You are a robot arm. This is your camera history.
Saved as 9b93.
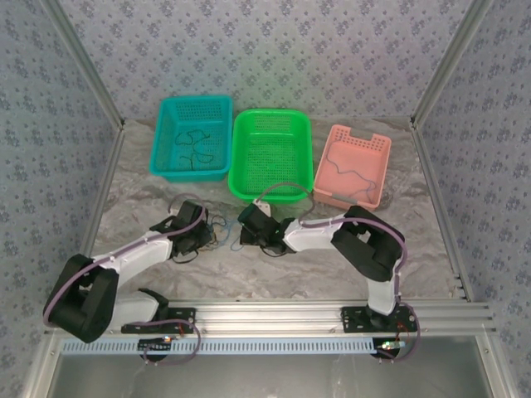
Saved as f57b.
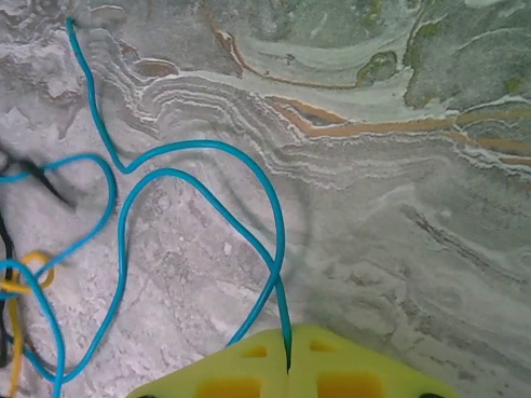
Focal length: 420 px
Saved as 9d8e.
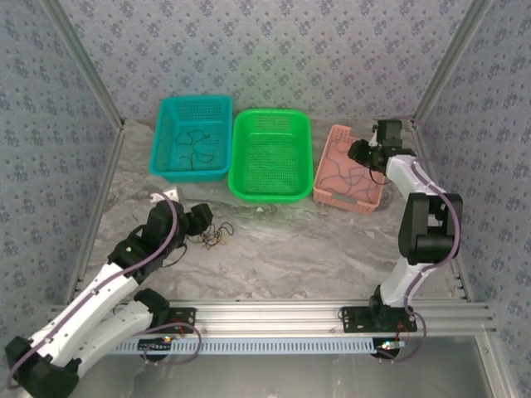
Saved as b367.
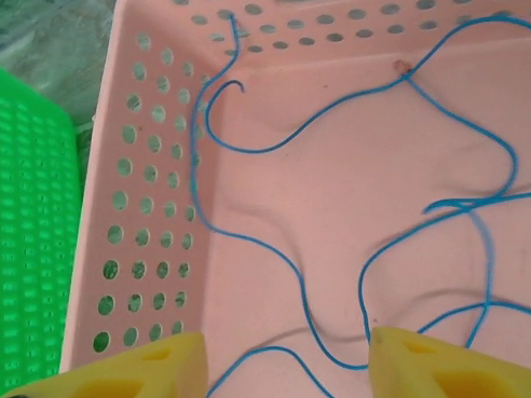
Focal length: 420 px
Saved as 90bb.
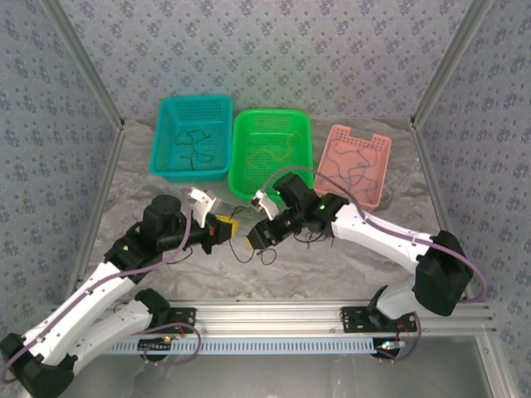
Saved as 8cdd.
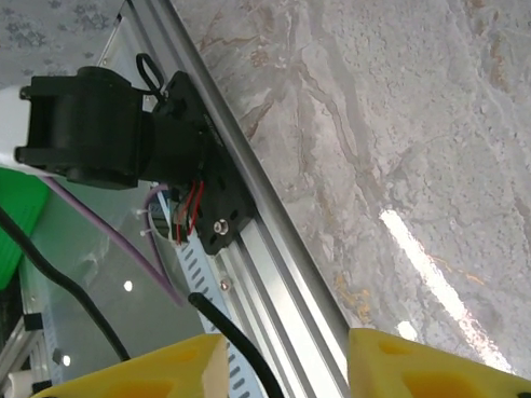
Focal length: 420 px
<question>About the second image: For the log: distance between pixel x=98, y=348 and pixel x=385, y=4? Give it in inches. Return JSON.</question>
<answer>{"estimate_in": 4.8}</answer>
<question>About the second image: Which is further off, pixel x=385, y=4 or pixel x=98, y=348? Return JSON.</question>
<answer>{"estimate": "pixel x=98, y=348"}</answer>
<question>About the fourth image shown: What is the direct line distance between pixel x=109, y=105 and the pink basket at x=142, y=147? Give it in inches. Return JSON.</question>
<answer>{"estimate_in": 1.0}</answer>
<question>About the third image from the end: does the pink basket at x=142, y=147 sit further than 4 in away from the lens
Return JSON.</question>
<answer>{"estimate": true}</answer>
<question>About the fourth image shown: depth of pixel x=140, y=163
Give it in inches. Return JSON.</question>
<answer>{"estimate_in": 7.7}</answer>
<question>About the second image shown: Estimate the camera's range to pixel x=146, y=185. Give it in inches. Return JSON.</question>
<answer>{"estimate_in": 4.8}</answer>
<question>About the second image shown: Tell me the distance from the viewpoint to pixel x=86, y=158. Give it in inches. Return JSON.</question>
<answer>{"estimate_in": 5.3}</answer>
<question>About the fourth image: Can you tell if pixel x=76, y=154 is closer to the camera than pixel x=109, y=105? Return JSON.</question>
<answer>{"estimate": false}</answer>
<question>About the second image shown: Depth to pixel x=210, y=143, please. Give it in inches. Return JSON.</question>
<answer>{"estimate_in": 4.4}</answer>
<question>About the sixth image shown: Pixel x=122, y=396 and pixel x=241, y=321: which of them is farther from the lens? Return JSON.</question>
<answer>{"estimate": "pixel x=241, y=321"}</answer>
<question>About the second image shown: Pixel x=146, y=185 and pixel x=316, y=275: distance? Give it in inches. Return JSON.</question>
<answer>{"estimate_in": 2.2}</answer>
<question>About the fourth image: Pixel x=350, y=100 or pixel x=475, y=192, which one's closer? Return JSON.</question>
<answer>{"estimate": "pixel x=475, y=192"}</answer>
